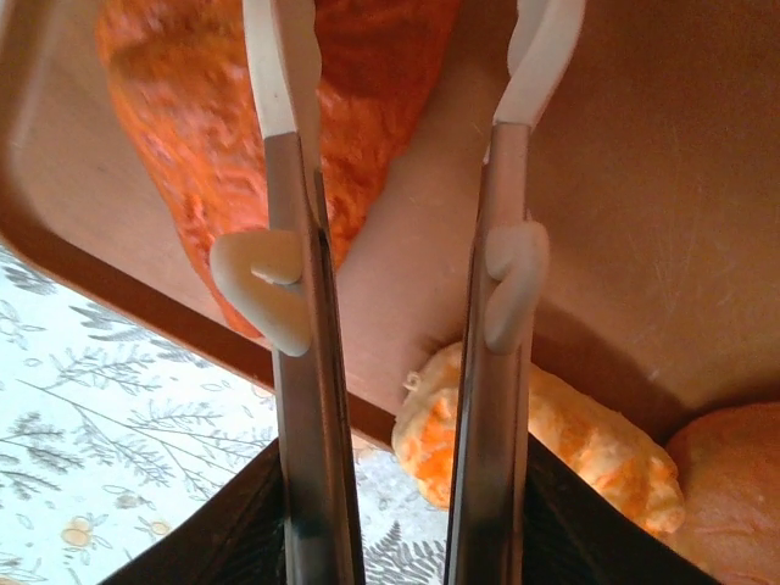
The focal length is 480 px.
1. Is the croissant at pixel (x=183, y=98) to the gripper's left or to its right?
Left.
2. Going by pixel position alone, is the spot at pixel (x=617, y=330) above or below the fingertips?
Above.
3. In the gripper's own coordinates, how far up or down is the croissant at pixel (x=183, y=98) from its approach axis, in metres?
Up: 0.06 metres.
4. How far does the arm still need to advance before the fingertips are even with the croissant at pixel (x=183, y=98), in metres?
0.06 metres.
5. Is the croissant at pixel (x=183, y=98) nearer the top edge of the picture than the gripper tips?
Yes.
